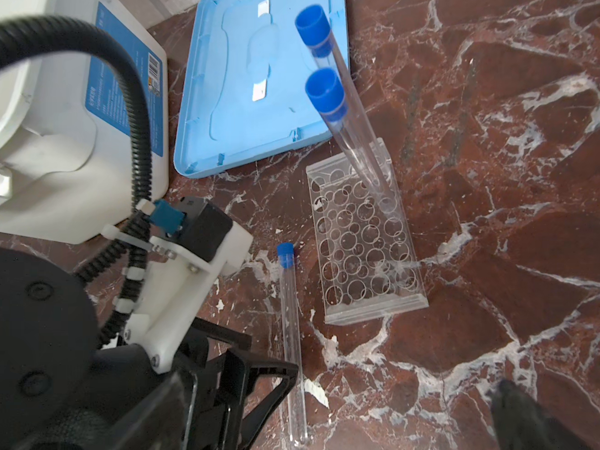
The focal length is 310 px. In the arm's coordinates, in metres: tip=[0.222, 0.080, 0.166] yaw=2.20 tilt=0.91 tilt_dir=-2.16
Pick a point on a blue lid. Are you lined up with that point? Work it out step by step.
Blue lid: pixel (313, 26)
Spot straight below the gripper: (418, 362)
Error right in the image ≈ -0.009 m
Error up in the image ≈ 0.150 m
Image right, in the arm's axes = (cos(yaw), sin(yaw)) = (cos(2.20), sin(2.20)) = (-0.589, 0.808)
Image up, in the arm's axes = (-sin(yaw), cos(yaw)) = (-0.808, -0.589)
Move = error right × image right + error up × image up = -0.009 × (-0.589, 0.808) + 0.150 × (-0.808, -0.589) = (-0.116, -0.096) m
Goal = tip + move = (0.222, 0.080) + (-0.116, -0.096) = (0.106, -0.016) m
Distance to move = √((-0.116)² + (-0.096)²) = 0.151 m
Lined up (within 0.02 m)? 0.151 ≥ 0.02, so no
